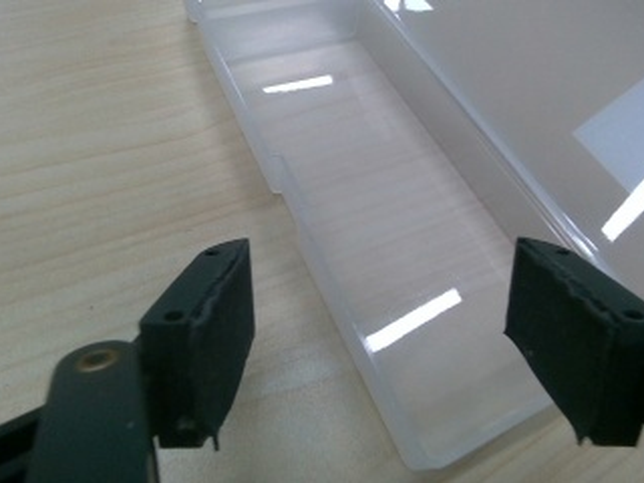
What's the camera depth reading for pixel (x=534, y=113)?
Depth: 18.3 cm.
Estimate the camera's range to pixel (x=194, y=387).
Maybe 6.8 cm.
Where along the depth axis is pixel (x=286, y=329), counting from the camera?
Around 12.7 cm.
